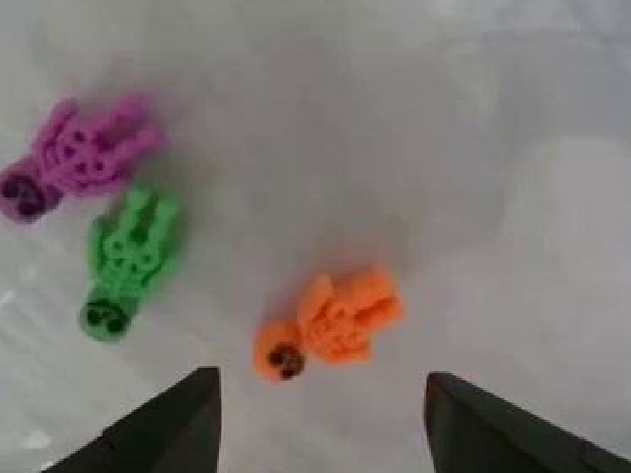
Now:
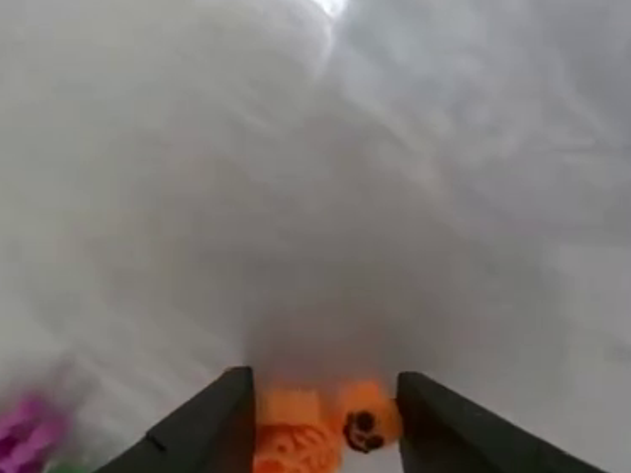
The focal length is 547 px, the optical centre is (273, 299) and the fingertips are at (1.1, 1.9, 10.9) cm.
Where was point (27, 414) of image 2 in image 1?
[134, 111]
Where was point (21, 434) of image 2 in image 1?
[129, 129]
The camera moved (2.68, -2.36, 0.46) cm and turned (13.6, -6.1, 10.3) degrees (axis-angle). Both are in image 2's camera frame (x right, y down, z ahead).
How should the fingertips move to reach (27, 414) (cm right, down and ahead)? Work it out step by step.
In image 1: (134, 111)
Lens distortion: small
Without the rotation = (134, 111) rotated by (-13.6, 6.1, -10.3) degrees = (181, 270)
Disparity in x = 181 − 27 = 154 px
Pixels from centre = 181 − 273 = -92 px
Depth = (focal length × move right − pixels from centre × move ahead) / disparity = (547 × 2.68 − (-92) × 0.46) / 154 = (1465.96 − (-42.32)) / 154 = 1508.28 / 154 = 9.8 cm
Right of the camera = (x − centre x) × depth / focal length = (27 − 273) × 9.8 / 547 = -4.4 cm
Down from the camera = (y − centre y) × depth / focal length = (414 − 299) × 9.8 / 547 = 2.1 cm
Offset = (right, down, depth) − fingertips = (-4.4, 2.1, 9.8) − (1.1, 1.9, 10.9) = (-5.5, 0.2, -1.1) cm
If I closed now, would that point be between the fingertips? no
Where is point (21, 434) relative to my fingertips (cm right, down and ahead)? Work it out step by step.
In image 1: (129, 129)
Lens distortion: small
Without the rotation = (129, 129) rotated by (-13.6, 6.1, -10.3) degrees = (179, 287)
Disparity in x = 179 − 21 = 158 px
Pixels from centre = 179 − 273 = -94 px
Depth = (focal length × move right − pixels from centre × move ahead) / disparity = (547 × 2.68 − (-94) × 0.46) / 158 = (1465.96 − (-43.24)) / 158 = 1509.2 / 158 = 9.6 cm
Right of the camera = (x − centre x) × depth / focal length = (21 − 273) × 9.6 / 547 = -4.4 cm
Down from the camera = (y − centre y) × depth / focal length = (434 − 299) × 9.6 / 547 = 2.4 cm
Offset = (right, down, depth) − fingertips = (-4.4, 2.4, 9.6) − (1.1, 1.9, 10.9) = (-5.5, 0.5, -1.3) cm
If I closed now, would that point be between the fingertips? no
